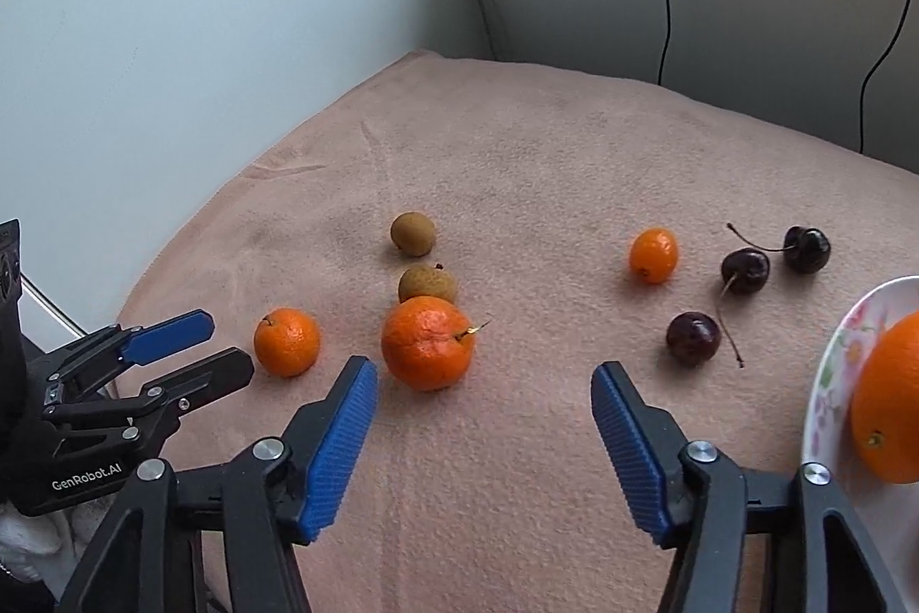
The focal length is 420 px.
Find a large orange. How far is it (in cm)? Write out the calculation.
Location: (428, 338)
Endpoints: (415, 389), (438, 298)
Span in the image = √((438 - 415)² + (389 - 298)²) = 94 px
Actual span ≈ 4.0 cm
Depth = focal length × actual span / span in the image = 420 × 4.0 / 94 = 17.9 cm
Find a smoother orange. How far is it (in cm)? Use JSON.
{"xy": [287, 338], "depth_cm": 19.9}
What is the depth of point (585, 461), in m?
0.15
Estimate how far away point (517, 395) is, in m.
0.18
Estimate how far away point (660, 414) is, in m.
0.09
